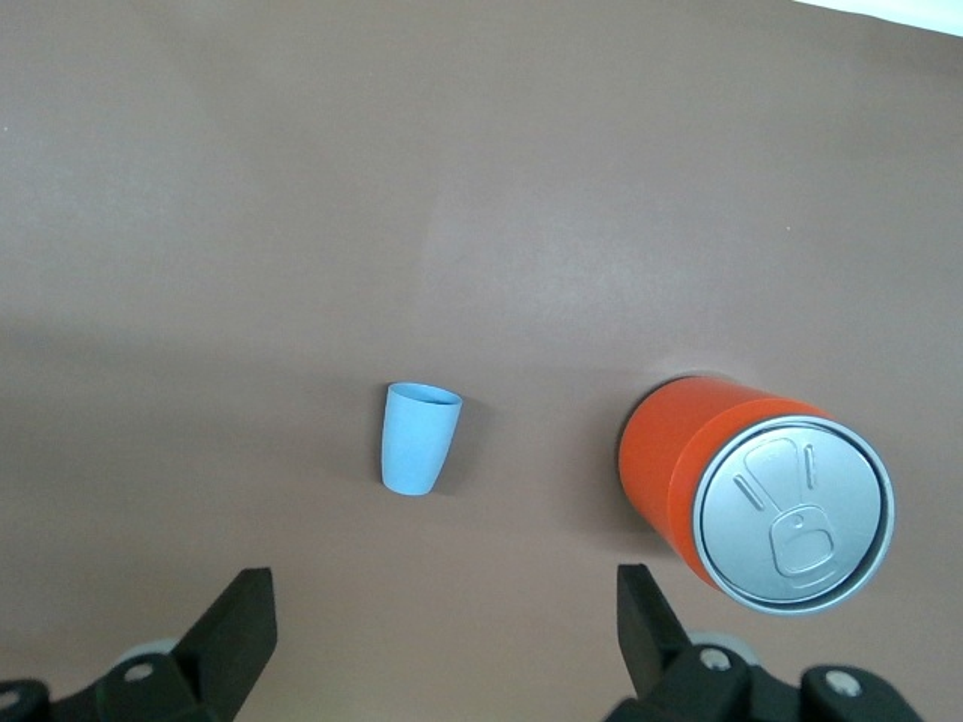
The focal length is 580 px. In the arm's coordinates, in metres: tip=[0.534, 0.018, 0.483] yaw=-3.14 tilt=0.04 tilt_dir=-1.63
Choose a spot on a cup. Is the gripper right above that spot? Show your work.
Cup: at (423, 412)
Spot straight below the gripper: (470, 385)
Gap right in the image: about -0.046 m
Gap up in the image: about -0.019 m
Image right, in the arm's axes = (cos(yaw), sin(yaw)) = (cos(-3.14), sin(-3.14)) = (-1.000, -0.002)
Image up, in the arm's axes = (-sin(yaw), cos(yaw)) = (0.002, -1.000)
Move = gap right * image right + gap up * image up = -0.046 * (-1.000, -0.002) + (-0.019) * (0.002, -1.000) = (0.046, 0.019) m
Target = tip + move = (0.534, 0.018) + (0.046, 0.019) = (0.580, 0.037) m
Distance to move = sqrt(0.046^2 + 0.019^2) = 0.050 m
Lined up (within 0.02 m)? 0.050 >= 0.02, so no
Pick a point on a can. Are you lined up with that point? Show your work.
Can: at (768, 495)
Spot straight below the gripper: (470, 385)
Gap right in the image: about 0.240 m
Gap up in the image: about -0.071 m
Image right, in the arm's axes = (cos(yaw), sin(yaw)) = (cos(-3.14), sin(-3.14)) = (-1.000, -0.002)
Image up, in the arm's axes = (-sin(yaw), cos(yaw)) = (0.002, -1.000)
Move = gap right * image right + gap up * image up = 0.240 * (-1.000, -0.002) + (-0.071) * (0.002, -1.000) = (-0.240, 0.071) m
Target = tip + move = (0.534, 0.018) + (-0.240, 0.071) = (0.294, 0.089) m
Distance to move = sqrt((-0.240)^2 + 0.071^2) = 0.250 m
Lined up (within 0.02 m)? 0.250 >= 0.02, so no
